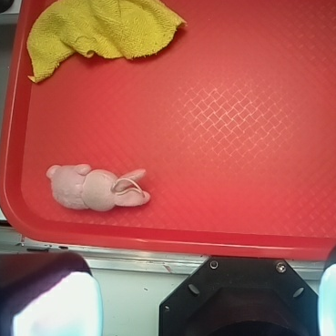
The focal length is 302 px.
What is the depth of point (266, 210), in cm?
28.6
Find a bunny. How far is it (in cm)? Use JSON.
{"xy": [95, 187], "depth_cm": 26.3}
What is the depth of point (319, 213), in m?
0.28
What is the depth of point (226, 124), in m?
0.30
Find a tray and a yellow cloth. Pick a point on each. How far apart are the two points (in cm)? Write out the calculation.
Tray: at (287, 121), depth ≈ 29.3 cm
Yellow cloth: at (100, 24), depth ≈ 29.1 cm
Gap in the image plane ≈ 20.7 cm
Depth gap = 29.3 − 29.1 = 0.2 cm
Total distance = √(gap in the image plane² + depth gap²) = √(20.7² + 0.2²) = 20.7 cm
